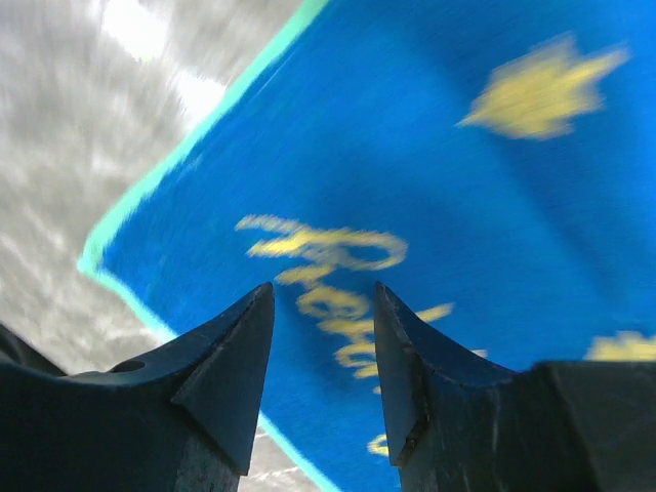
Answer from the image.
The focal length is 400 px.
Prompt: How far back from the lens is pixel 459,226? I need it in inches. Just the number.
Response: 6

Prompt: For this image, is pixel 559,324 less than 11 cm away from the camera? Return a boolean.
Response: False

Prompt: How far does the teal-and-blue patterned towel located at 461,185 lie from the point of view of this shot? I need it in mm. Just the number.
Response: 144

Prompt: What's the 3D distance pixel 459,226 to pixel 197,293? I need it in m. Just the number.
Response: 0.11

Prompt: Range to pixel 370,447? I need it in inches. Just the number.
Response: 7

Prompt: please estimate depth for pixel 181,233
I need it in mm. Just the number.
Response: 158

